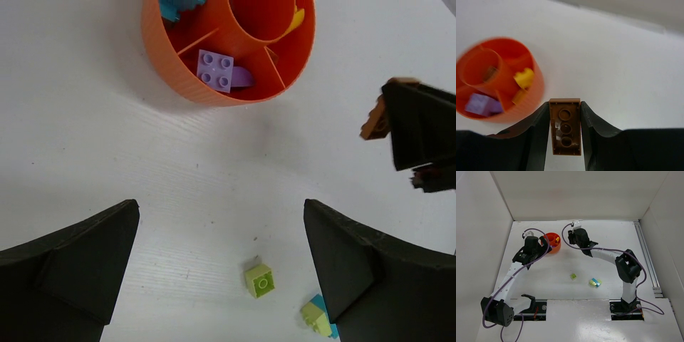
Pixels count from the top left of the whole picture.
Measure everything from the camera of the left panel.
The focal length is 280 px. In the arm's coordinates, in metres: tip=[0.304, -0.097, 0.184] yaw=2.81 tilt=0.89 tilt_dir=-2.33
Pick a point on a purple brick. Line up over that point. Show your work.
Purple brick: pixel (216, 70)
Spot straight below the gripper: (152, 175)
Error right in the image ≈ 0.041 m
Error up in the image ≈ 0.096 m
Image right, in the arm's axes = (cos(yaw), sin(yaw)) = (cos(2.81), sin(2.81)) = (-0.946, 0.326)
Image up, in the arm's axes = (-sin(yaw), cos(yaw)) = (-0.326, -0.946)
Move = error right × image right + error up × image up = 0.041 × (-0.946, 0.326) + 0.096 × (-0.326, -0.946) = (-0.070, -0.077) m
Goal = tip + move = (0.304, -0.097) + (-0.070, -0.077) = (0.234, -0.174) m
Length of the move = √((-0.070)² + (-0.077)²) = 0.104 m
Lined up already (within 0.02 m)? 0.104 ≥ 0.02, so no
